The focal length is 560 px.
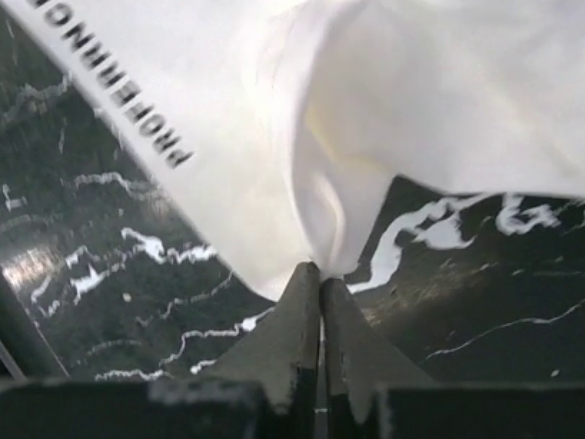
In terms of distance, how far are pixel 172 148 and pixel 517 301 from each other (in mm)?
155

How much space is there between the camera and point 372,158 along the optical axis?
0.18 meters

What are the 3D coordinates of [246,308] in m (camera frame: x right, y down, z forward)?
(-0.021, 0.041, 0.259)

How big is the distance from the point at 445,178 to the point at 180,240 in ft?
0.39

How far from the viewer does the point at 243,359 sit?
89mm

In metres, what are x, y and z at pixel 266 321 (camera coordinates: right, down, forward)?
(-0.005, 0.019, 0.107)

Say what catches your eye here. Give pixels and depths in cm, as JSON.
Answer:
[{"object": "underwear", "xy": [338, 50], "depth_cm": 17.0}]

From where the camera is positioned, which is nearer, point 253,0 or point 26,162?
point 253,0

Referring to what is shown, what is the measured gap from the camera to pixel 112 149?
0.813 ft

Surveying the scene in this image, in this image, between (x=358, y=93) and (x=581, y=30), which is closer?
(x=358, y=93)

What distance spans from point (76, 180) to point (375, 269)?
13.8cm

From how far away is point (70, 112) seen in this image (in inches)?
9.69

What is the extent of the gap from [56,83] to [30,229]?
2.77 inches

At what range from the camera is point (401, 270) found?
0.788ft

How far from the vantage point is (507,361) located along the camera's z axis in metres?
0.24

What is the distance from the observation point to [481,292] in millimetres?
237

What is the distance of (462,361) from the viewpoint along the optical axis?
248 millimetres

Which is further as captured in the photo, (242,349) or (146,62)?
(146,62)
